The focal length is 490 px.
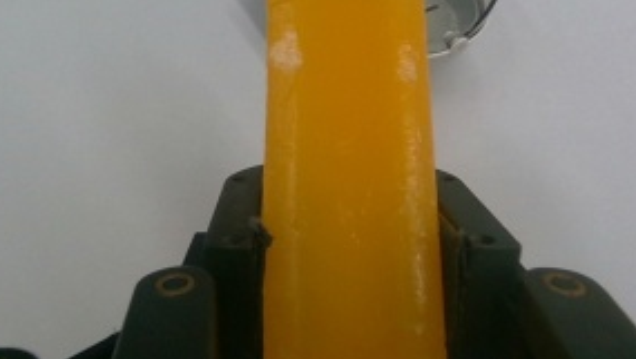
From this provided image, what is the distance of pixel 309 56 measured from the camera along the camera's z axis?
0.286ft

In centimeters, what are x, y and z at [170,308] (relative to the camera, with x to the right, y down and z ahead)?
(-2.0, 1.8, 6.5)

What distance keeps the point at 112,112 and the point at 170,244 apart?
77 millimetres

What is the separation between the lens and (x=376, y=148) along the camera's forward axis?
0.084 m

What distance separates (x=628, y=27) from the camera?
0.285 metres

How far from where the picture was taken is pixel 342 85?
8.6 centimetres

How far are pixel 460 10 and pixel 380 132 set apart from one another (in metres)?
0.179

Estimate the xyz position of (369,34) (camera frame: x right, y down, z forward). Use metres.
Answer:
(0.009, -0.026, 0.088)

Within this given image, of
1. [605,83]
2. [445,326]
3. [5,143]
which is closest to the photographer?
[445,326]

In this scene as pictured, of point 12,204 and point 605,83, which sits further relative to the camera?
point 605,83

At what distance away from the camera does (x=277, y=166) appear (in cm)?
8.4

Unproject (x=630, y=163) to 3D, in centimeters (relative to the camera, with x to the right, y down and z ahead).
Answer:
(16.3, -0.8, 25.9)

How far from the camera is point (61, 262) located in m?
0.224

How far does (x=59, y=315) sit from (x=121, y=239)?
4.3 centimetres

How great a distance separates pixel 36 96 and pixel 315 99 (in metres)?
0.220

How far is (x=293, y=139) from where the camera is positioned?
84 mm

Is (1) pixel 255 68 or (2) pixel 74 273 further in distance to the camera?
(1) pixel 255 68

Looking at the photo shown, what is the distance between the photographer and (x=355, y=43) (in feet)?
0.287

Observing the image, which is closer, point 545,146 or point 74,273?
point 74,273

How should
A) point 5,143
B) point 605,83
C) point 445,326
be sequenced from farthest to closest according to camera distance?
point 605,83, point 5,143, point 445,326

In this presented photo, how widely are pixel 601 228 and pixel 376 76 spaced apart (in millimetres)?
212

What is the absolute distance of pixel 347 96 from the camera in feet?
0.281

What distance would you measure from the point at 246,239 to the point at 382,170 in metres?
0.026
